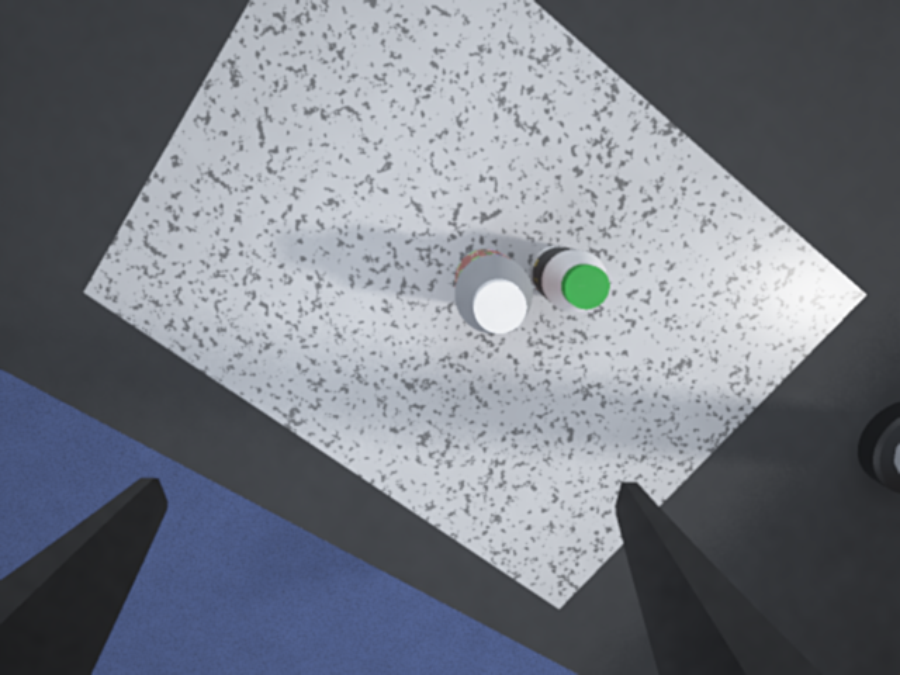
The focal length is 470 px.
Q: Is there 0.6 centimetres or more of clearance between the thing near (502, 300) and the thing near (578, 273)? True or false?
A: true
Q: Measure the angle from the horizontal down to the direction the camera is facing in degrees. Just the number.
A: 76
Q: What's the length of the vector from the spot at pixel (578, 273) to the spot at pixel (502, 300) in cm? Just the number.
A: 7.3
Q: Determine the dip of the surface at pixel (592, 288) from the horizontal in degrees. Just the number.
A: 0
